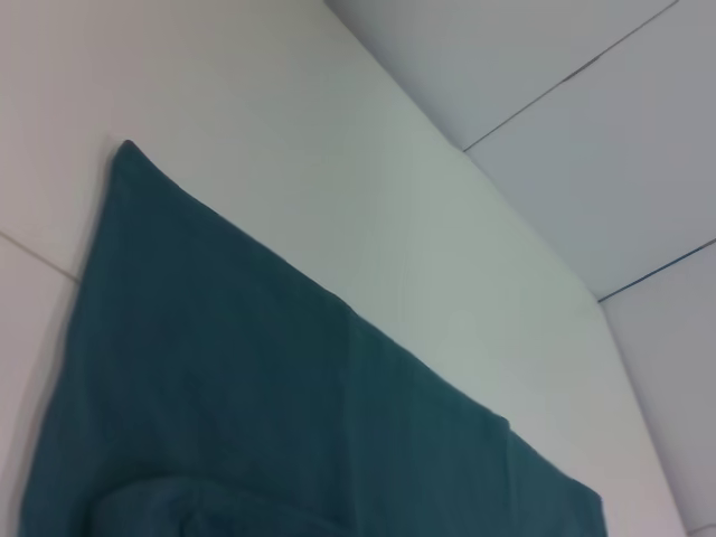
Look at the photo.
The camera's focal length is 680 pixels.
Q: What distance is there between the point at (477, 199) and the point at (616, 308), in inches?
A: About 15 inches.
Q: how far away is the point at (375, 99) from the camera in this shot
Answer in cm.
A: About 77 centimetres.
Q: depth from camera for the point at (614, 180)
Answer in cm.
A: About 98 centimetres.
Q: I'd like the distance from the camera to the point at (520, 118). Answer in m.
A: About 0.92 metres.
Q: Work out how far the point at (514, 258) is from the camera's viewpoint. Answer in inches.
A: About 35 inches.
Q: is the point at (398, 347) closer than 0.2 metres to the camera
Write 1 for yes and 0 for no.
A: 0
